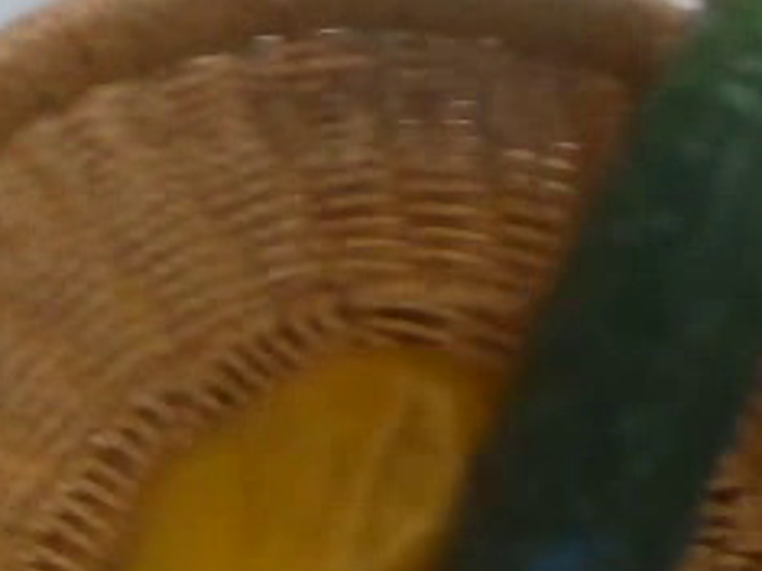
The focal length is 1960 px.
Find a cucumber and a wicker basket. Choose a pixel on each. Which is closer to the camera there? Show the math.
Cucumber: at (708, 231), depth ≈ 30.4 cm
Wicker basket: at (303, 137), depth ≈ 40.7 cm
Depths: 30.4 < 40.7
Closer to the camera: cucumber
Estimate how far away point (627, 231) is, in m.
0.31
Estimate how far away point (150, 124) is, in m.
0.40
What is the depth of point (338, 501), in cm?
34.8
